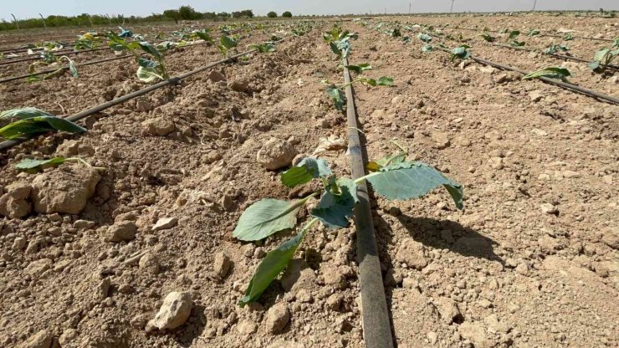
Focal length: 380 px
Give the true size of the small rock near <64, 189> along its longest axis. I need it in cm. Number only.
7.4
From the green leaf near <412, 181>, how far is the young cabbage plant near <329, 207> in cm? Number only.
7.3
